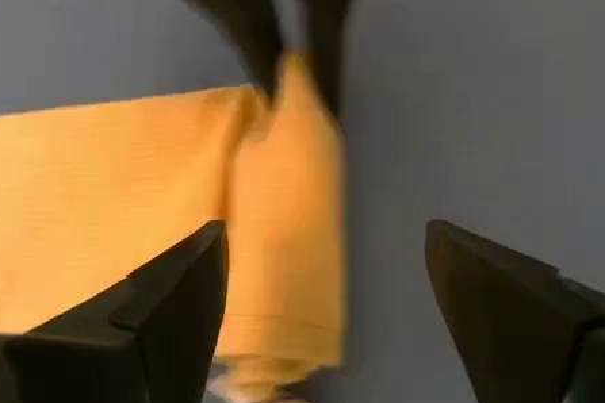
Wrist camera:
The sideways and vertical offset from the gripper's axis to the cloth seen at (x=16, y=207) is 15 cm to the left and 4 cm down.
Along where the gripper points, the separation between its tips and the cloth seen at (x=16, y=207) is 11 cm.
